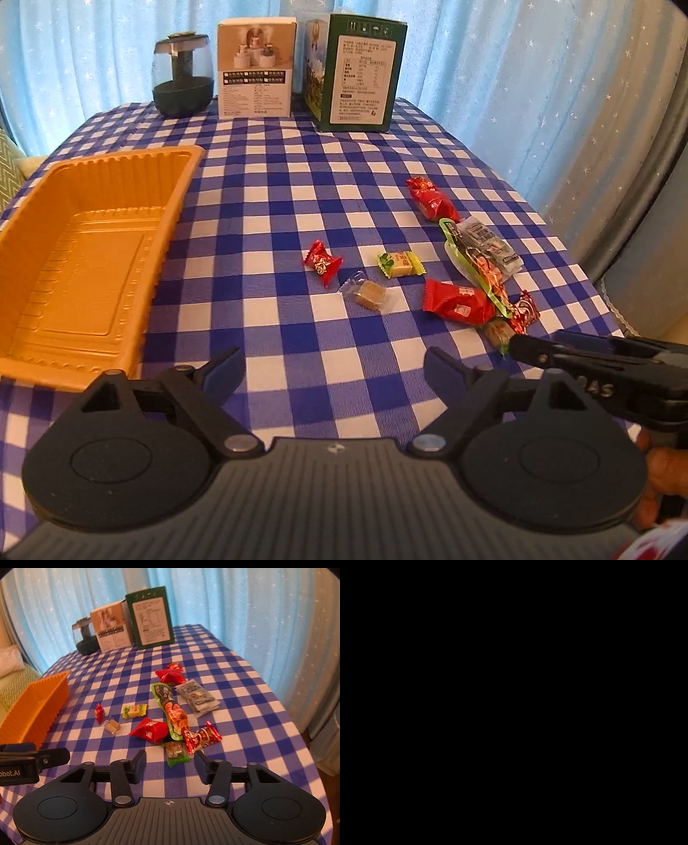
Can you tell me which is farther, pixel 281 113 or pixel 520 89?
pixel 520 89

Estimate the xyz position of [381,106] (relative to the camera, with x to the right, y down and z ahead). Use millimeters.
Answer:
(78, -278, 484)

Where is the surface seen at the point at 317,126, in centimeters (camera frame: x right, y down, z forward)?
(-3.1, -24.5, 50.0)

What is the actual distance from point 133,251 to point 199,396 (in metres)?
0.27

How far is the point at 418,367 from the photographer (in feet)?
0.78

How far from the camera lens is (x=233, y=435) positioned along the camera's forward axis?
6.1 cm

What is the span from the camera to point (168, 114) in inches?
19.86

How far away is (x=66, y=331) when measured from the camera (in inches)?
8.17

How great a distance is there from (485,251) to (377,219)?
0.412 feet

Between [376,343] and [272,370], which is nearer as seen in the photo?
[272,370]

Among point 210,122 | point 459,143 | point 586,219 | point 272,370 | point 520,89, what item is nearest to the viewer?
point 272,370

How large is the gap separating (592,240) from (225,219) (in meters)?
1.26

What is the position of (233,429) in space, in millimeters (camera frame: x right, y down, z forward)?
(-23, 35, 63)

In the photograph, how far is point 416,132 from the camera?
1.807 feet

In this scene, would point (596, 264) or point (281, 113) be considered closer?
point (281, 113)

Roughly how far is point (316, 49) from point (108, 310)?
47.4 cm

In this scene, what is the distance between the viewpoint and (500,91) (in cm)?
69.7

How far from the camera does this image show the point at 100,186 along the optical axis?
295mm

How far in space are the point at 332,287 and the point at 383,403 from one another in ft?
0.36

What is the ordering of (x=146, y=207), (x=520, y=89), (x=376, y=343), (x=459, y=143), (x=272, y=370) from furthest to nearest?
1. (x=520, y=89)
2. (x=459, y=143)
3. (x=146, y=207)
4. (x=376, y=343)
5. (x=272, y=370)

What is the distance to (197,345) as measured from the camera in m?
0.23

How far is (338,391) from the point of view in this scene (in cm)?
21.7

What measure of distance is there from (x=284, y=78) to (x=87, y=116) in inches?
32.23
